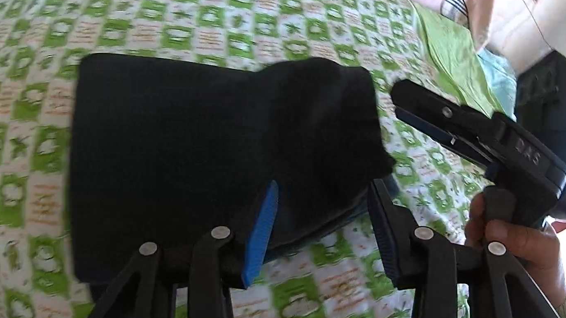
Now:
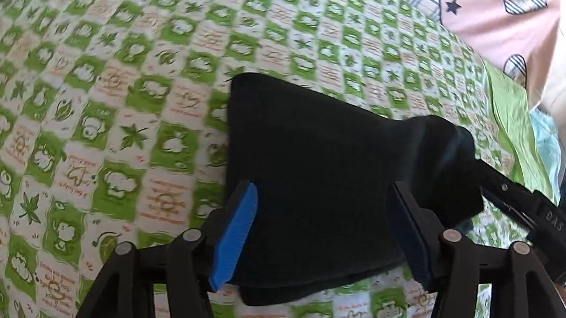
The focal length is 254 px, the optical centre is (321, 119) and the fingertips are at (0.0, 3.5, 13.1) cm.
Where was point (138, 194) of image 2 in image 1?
[24, 201]
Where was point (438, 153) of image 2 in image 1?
[309, 103]
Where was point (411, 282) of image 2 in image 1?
[324, 268]
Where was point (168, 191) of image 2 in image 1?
[45, 194]
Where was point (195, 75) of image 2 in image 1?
[68, 72]
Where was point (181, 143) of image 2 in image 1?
[52, 143]
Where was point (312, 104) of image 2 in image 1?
[137, 72]
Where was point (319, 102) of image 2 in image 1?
[151, 67]
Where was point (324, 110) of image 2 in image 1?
[149, 75]
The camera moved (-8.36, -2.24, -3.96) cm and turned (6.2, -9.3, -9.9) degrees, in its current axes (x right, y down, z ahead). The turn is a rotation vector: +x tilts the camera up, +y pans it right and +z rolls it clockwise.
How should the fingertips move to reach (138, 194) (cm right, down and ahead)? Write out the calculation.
Same point in image 1: (24, 201)
Lens distortion: too large to triangulate
Depth ≈ 14.7 cm
Right of the camera ≈ -13.7 cm
Down from the camera ≈ 5.6 cm
From the fingertips = (right, down, depth) − fingertips = (-13.7, 5.6, 14.7) − (0.0, 3.5, 13.1) = (-13.7, 2.1, 1.6) cm
Between the fingers? no
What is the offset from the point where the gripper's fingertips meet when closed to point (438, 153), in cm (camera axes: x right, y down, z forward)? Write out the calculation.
Same point in image 1: (309, 103)
Lens distortion: too large to triangulate
Depth ≈ 20.6 cm
Right of the camera ≈ 10.3 cm
Down from the camera ≈ 3.0 cm
From the fingertips = (right, down, depth) − fingertips = (10.3, 3.0, 20.6) − (0.0, 3.5, 13.1) = (10.3, -0.5, 7.5) cm
Between the fingers? no
